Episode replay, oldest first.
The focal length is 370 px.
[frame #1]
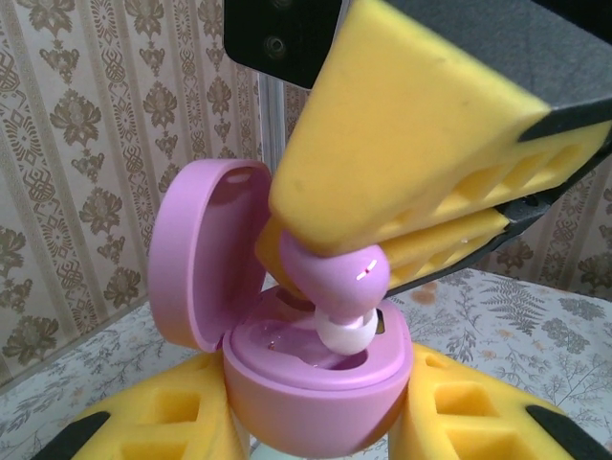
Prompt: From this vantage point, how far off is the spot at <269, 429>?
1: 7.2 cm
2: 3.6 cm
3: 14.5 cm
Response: 1

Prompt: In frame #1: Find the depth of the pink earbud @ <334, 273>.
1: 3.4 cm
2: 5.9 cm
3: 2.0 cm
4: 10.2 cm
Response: 2

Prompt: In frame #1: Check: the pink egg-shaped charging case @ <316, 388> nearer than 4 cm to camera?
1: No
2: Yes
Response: 1

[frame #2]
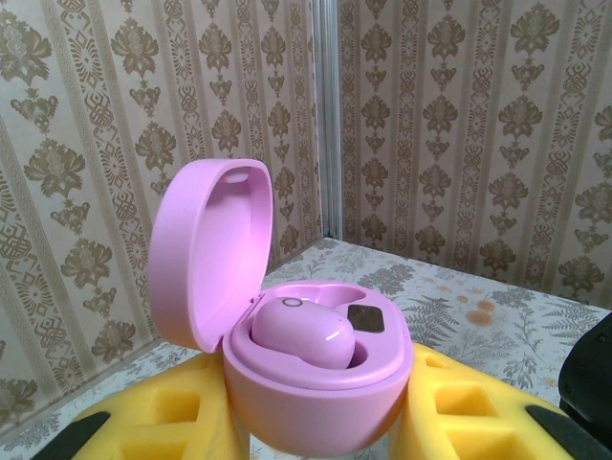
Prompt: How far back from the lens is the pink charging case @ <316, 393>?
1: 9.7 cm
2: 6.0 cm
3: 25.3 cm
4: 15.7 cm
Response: 2

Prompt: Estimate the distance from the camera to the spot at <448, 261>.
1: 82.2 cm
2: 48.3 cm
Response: 1

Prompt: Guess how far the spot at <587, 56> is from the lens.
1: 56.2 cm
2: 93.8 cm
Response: 1

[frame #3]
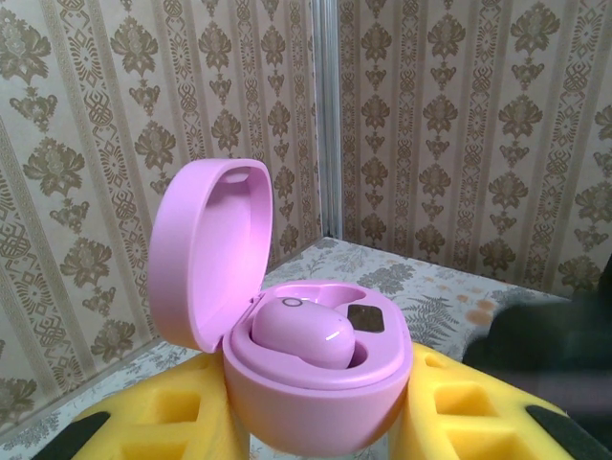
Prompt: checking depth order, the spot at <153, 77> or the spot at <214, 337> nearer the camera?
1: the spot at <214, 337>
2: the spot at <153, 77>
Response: 1

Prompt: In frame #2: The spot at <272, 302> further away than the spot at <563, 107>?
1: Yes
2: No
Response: 2

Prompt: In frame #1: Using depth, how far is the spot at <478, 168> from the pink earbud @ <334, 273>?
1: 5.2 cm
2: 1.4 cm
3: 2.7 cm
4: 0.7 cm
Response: 3

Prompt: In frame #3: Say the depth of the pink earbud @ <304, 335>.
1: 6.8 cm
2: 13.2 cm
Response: 1

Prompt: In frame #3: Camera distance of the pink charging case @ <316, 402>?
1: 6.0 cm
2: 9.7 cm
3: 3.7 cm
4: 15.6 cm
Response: 1

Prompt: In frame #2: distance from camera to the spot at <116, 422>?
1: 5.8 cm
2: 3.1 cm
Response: 1

